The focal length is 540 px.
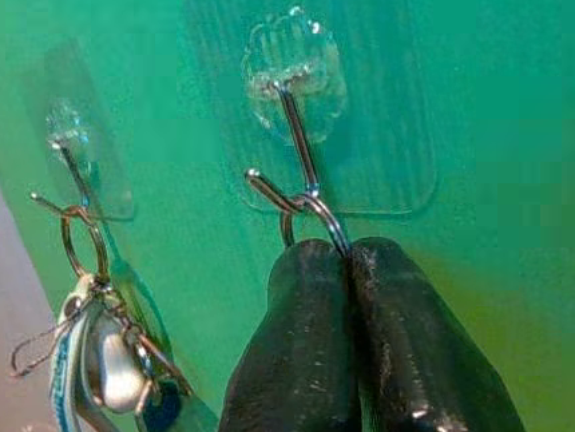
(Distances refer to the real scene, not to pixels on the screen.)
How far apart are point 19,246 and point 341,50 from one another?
0.210 meters

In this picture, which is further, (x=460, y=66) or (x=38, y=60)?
(x=38, y=60)

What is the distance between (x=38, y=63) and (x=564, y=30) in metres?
0.145

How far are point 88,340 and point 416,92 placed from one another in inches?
5.02

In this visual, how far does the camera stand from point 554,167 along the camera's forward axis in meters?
0.076

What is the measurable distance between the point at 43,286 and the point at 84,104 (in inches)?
4.68

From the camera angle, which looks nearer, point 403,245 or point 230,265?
point 403,245

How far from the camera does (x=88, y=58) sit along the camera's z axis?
143mm

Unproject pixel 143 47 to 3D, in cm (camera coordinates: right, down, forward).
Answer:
(-3.3, -3.9, 12.6)

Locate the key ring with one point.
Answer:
[316,217]

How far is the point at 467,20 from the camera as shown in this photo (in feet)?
0.256

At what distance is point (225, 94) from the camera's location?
0.115 m

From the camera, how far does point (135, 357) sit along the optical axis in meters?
0.172

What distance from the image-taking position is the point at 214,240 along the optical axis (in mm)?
135

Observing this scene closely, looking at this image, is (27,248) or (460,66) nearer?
(460,66)

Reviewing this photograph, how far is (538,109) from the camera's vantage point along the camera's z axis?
76mm

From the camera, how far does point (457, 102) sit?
0.083m

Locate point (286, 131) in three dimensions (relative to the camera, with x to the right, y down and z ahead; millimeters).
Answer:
(0, -17, 108)
